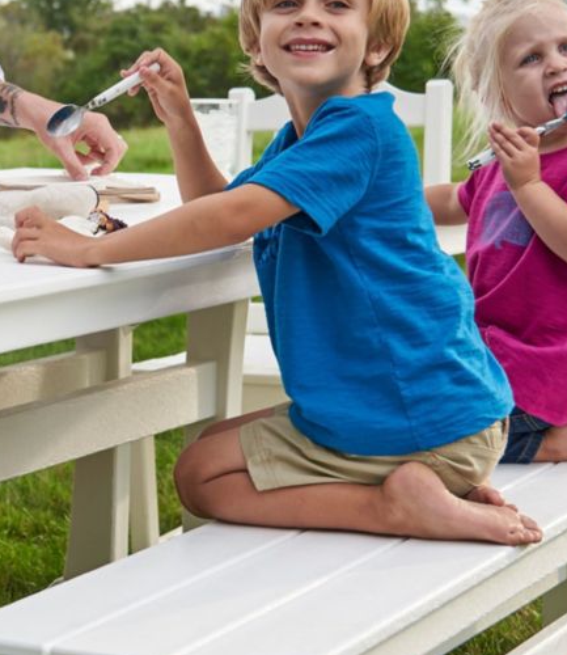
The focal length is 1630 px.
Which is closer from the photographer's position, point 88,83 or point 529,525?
point 529,525

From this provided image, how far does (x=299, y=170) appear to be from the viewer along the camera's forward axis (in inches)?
84.3

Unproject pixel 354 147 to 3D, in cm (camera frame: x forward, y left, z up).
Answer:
(218, -10, 24)

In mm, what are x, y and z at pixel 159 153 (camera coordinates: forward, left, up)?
(11675, 896, 1250)

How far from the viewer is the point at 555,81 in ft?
8.93

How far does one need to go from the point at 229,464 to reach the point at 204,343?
71 centimetres

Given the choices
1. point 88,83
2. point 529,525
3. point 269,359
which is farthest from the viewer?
point 88,83

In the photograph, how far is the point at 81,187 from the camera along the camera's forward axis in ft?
7.97

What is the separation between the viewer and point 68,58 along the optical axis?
2819cm

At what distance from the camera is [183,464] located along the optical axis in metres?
2.34

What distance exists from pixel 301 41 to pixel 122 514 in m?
1.39

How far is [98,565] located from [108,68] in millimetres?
22941

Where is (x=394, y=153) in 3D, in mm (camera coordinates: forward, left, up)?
(2229, -153, 238)

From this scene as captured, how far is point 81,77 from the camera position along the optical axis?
26067 mm

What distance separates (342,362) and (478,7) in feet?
3.08

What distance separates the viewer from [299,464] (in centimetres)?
223

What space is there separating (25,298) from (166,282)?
35 cm

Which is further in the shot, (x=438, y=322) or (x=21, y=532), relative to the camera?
(x=21, y=532)

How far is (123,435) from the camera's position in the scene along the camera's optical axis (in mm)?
2776

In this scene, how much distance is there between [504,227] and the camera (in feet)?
9.13

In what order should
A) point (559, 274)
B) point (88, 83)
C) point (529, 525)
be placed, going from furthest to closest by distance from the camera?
point (88, 83), point (559, 274), point (529, 525)

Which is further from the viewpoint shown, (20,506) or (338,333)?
(20,506)

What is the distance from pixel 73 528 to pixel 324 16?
1.51 metres
